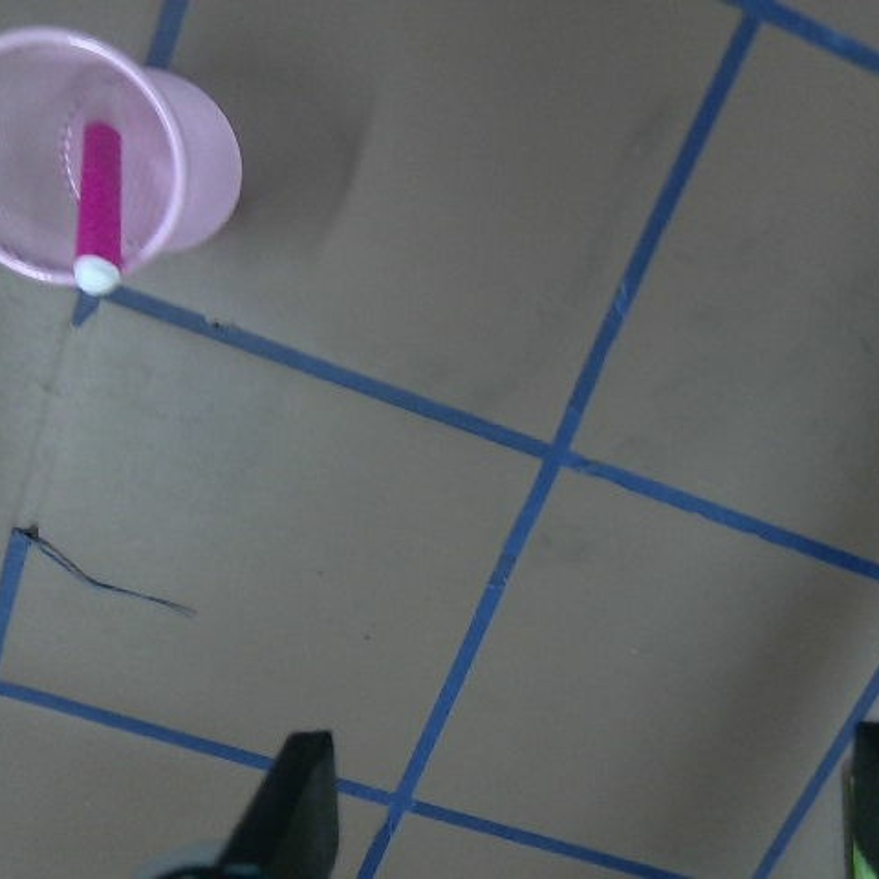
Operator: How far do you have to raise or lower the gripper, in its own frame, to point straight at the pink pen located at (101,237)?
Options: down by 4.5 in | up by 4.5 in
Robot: up by 4.5 in
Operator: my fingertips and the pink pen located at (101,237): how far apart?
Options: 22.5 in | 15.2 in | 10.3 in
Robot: 10.3 in
